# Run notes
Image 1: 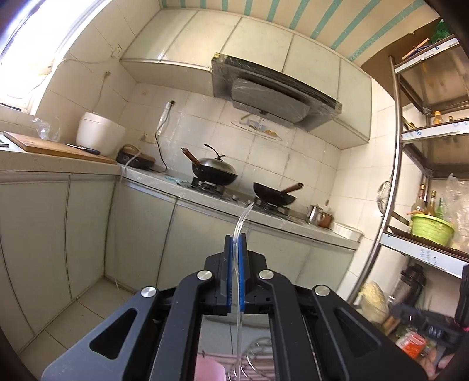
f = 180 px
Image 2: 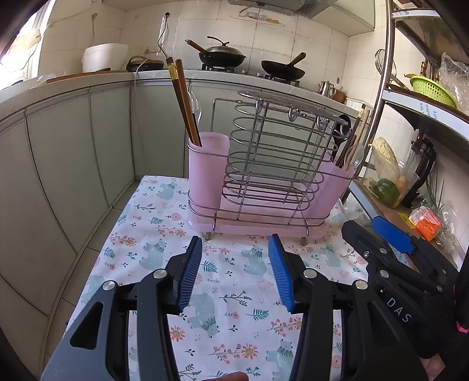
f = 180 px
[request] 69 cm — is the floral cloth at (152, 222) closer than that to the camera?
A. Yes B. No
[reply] A. Yes
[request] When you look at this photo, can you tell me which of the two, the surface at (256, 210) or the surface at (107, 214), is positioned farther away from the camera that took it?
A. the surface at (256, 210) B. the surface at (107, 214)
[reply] B. the surface at (107, 214)
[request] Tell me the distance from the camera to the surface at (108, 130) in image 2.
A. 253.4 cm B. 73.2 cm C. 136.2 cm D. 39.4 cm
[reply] B. 73.2 cm
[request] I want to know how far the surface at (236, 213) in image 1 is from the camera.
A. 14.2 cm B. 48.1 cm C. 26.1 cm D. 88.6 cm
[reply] D. 88.6 cm
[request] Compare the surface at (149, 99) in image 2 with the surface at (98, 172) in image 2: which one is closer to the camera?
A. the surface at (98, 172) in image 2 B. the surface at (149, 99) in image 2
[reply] A. the surface at (98, 172) in image 2
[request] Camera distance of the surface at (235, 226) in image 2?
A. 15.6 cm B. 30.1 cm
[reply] B. 30.1 cm
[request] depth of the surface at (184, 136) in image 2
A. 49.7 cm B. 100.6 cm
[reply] B. 100.6 cm
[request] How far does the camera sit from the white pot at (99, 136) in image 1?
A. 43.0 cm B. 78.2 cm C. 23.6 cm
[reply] B. 78.2 cm
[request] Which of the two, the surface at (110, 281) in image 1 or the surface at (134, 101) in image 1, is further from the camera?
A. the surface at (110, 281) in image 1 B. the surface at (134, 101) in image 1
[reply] B. the surface at (134, 101) in image 1
